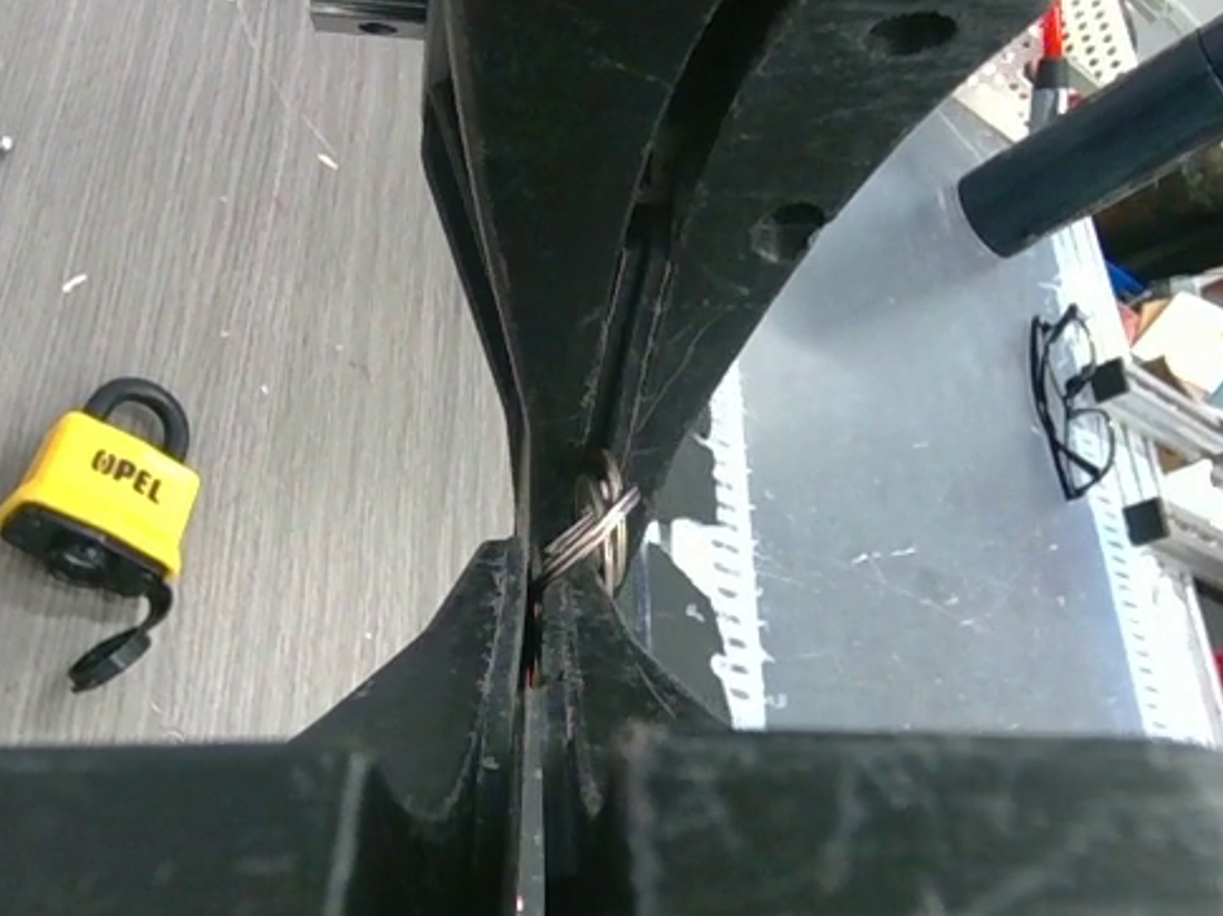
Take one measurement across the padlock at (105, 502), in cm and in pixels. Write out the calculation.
Real span ≈ 6.4 cm
Edges: (64, 418), (161, 617)
Apparent span = √((161 − 64)² + (617 − 418)²) = 221 px
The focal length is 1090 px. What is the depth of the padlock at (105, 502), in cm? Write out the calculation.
Distance = focal length × real span / apparent span = 1090 × 6.4 / 221 = 31.6 cm
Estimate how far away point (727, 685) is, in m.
0.459
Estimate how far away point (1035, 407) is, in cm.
73.1
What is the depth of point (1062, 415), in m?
0.737
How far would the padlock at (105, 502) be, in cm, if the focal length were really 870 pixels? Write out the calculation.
Distance = focal length × real span / apparent span = 870 × 6.4 / 221 = 25.2 cm
